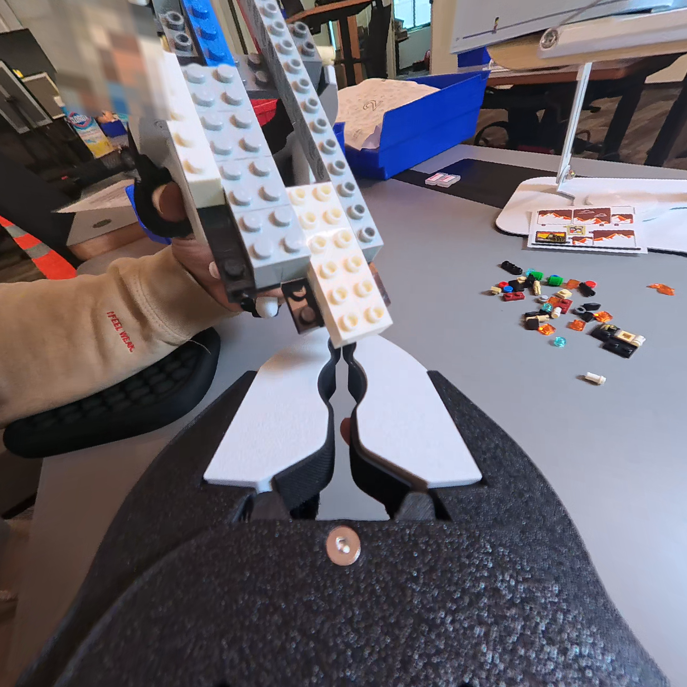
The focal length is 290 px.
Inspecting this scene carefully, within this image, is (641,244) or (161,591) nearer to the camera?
(161,591)

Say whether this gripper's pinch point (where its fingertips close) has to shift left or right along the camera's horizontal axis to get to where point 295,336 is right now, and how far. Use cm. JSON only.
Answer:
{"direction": "left", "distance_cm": 4.8}

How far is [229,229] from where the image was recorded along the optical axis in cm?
7.9

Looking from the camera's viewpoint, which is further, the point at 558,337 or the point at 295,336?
the point at 295,336

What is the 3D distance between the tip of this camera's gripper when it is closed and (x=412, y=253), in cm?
24.6

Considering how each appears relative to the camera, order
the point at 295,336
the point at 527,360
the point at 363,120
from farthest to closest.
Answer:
the point at 363,120, the point at 295,336, the point at 527,360

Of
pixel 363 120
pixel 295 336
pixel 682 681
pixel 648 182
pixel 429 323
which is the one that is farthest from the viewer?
pixel 363 120

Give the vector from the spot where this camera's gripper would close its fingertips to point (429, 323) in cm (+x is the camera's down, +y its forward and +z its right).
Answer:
(-1.0, 12.1, 8.0)

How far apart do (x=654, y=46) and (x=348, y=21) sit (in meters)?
3.705

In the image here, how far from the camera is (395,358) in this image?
102mm

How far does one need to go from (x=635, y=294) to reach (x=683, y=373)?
85mm

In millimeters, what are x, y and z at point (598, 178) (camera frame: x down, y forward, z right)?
(-219, 381, 337)

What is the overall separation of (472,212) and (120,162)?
102.9cm

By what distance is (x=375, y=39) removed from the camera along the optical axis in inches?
108.22

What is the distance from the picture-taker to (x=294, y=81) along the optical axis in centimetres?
9.5

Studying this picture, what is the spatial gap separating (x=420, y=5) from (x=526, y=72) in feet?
16.510

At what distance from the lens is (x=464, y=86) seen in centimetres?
51.7

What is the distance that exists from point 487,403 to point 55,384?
1.115 feet

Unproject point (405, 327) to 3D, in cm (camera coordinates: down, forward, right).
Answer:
(-1.5, 26.9, 5.8)

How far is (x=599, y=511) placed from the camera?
0.151 meters

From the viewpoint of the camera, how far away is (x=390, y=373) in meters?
0.095

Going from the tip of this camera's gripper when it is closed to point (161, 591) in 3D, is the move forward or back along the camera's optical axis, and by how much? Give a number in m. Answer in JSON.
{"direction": "back", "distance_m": 0.100}

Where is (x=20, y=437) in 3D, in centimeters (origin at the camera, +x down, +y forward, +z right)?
(7.8, 23.7, -26.6)

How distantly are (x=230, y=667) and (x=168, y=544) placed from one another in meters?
0.024

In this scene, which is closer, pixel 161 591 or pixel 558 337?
pixel 161 591

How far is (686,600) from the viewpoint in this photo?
12.5cm

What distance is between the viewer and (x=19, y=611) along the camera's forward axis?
0.166m
